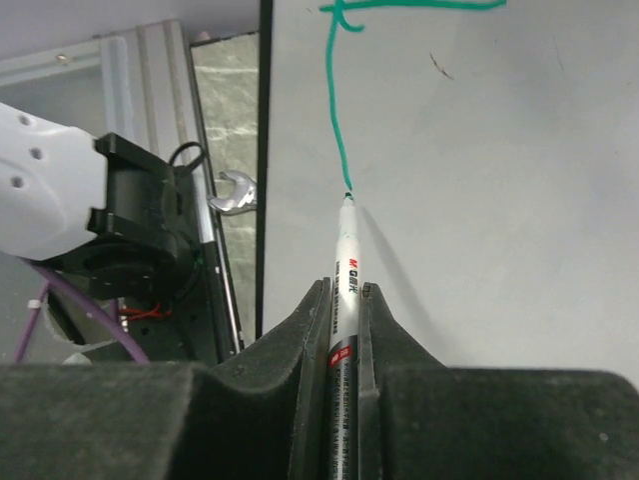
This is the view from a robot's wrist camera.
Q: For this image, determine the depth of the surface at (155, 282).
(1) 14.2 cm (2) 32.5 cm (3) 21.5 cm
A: (2)
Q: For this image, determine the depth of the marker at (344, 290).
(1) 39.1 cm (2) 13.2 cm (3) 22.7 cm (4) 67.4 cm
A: (2)
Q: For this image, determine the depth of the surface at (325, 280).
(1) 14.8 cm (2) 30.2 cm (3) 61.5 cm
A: (1)
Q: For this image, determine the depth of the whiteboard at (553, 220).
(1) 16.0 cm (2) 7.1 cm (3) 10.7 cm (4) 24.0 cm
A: (1)
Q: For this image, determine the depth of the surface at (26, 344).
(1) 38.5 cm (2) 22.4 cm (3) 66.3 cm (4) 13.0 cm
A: (1)
